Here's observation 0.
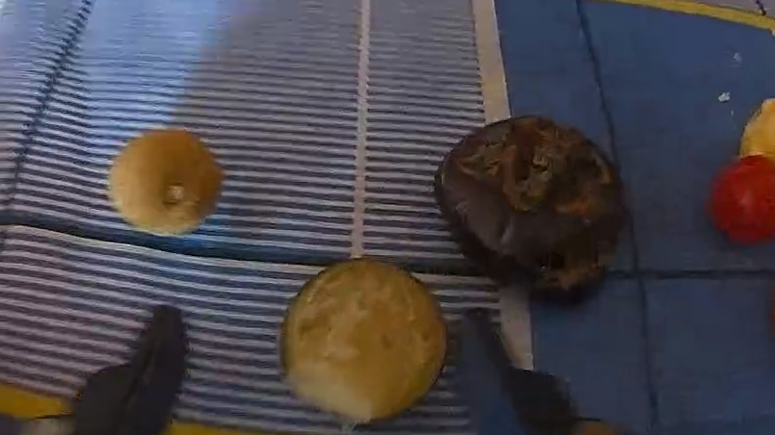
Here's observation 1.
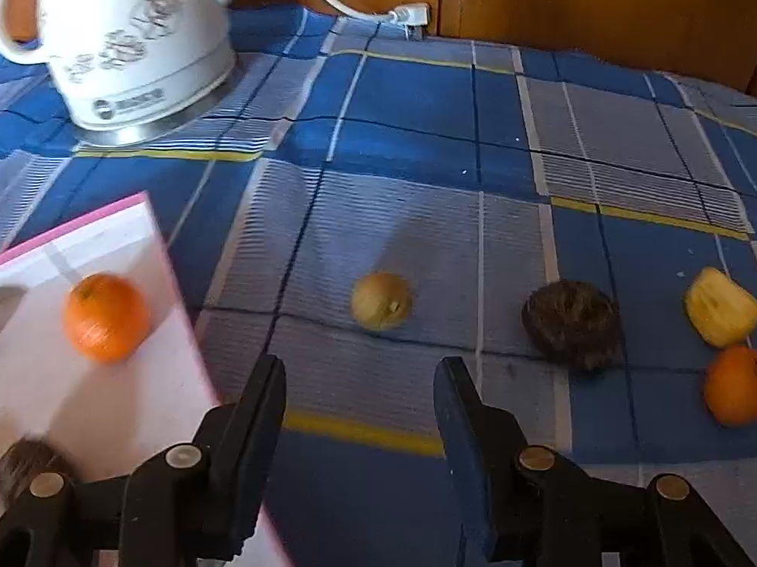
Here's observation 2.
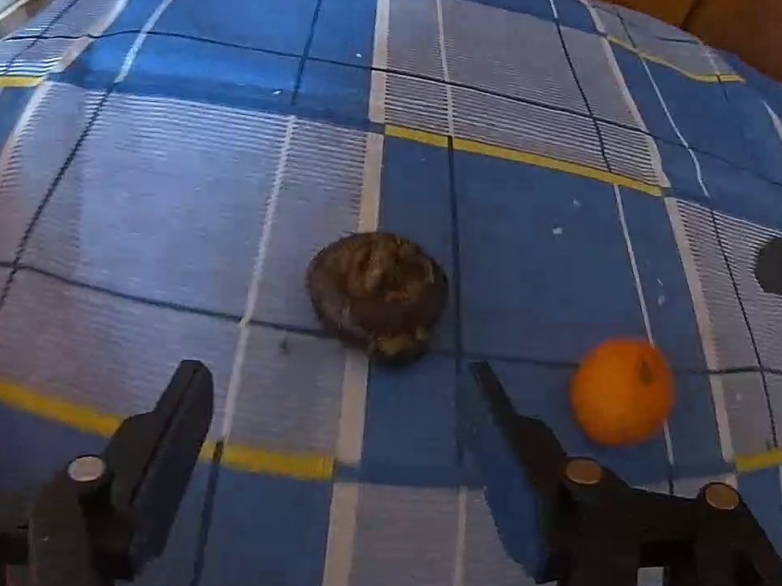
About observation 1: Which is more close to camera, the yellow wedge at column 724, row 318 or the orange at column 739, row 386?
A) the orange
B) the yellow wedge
A) the orange
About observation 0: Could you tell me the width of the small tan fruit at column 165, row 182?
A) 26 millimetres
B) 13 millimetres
A) 26 millimetres
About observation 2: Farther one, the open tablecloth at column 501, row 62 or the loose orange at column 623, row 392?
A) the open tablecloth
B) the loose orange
A) the open tablecloth
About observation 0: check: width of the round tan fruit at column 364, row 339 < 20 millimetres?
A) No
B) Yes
A) No
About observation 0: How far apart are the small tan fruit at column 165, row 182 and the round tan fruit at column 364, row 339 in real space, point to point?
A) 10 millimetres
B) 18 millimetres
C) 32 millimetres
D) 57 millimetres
D) 57 millimetres
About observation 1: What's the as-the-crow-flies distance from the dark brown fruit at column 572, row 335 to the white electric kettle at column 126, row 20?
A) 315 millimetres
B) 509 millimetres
A) 315 millimetres
